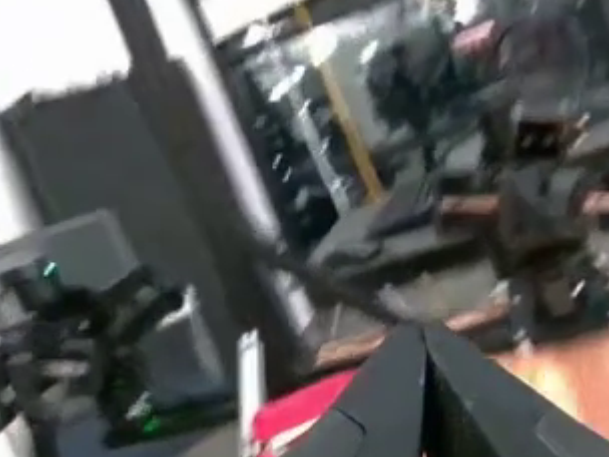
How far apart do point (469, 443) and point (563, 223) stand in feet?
1.73

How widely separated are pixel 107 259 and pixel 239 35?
2.13 metres

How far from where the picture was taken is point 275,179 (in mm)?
3968

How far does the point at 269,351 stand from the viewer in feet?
2.63

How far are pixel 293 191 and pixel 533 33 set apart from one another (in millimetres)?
1659

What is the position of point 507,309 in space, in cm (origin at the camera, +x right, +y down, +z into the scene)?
(25.9, 10.3, 80.2)

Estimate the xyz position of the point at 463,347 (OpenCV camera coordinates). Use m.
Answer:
(0.023, 0.017, 0.092)

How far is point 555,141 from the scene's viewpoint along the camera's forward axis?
57.0cm

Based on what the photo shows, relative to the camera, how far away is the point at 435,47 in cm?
362.4

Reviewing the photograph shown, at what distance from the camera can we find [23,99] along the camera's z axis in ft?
10.16

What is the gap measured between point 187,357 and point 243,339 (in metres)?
1.36

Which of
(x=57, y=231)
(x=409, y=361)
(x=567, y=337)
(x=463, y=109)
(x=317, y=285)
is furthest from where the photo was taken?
(x=463, y=109)

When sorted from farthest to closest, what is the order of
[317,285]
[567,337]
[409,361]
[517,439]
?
[317,285] → [567,337] → [409,361] → [517,439]

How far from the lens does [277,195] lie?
3921 mm

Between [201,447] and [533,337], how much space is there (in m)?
0.46

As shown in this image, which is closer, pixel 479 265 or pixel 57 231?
pixel 479 265

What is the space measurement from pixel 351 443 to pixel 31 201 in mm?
3273

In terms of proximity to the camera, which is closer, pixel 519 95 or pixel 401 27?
pixel 519 95

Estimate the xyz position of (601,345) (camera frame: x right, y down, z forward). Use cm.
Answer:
(31.3, 12.3, 65.2)

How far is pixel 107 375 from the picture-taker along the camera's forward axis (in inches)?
34.45

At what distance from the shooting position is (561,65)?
3.44 m

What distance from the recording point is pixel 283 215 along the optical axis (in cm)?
392.7

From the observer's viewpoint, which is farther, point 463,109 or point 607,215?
point 463,109
